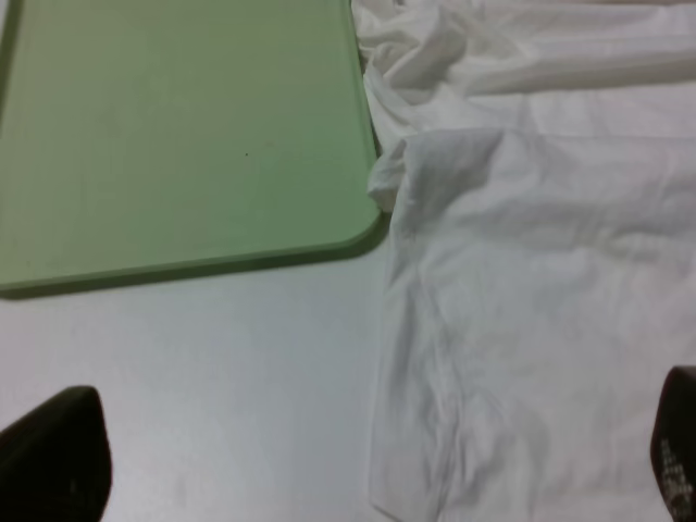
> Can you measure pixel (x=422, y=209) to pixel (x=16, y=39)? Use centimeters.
33.4 centimeters
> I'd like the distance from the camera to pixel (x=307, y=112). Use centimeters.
44.4 centimeters
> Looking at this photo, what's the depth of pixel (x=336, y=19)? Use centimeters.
49.4 centimeters
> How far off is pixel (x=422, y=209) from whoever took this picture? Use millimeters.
393 millimeters
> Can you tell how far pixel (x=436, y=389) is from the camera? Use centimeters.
32.7 centimeters
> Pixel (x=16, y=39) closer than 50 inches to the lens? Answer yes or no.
Yes
